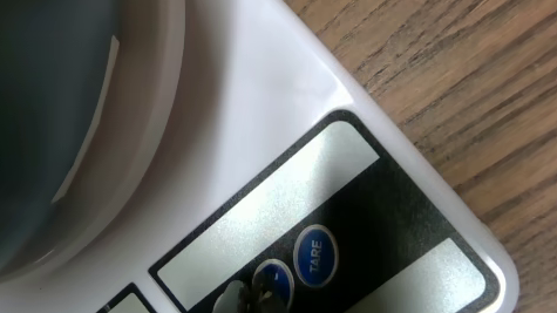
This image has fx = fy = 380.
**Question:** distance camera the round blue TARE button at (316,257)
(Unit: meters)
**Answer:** about 0.093 m

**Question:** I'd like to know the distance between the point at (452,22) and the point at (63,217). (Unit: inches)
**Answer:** about 4.5 in

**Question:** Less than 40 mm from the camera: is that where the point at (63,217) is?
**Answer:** no

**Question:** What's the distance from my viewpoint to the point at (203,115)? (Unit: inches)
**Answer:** about 3.9 in

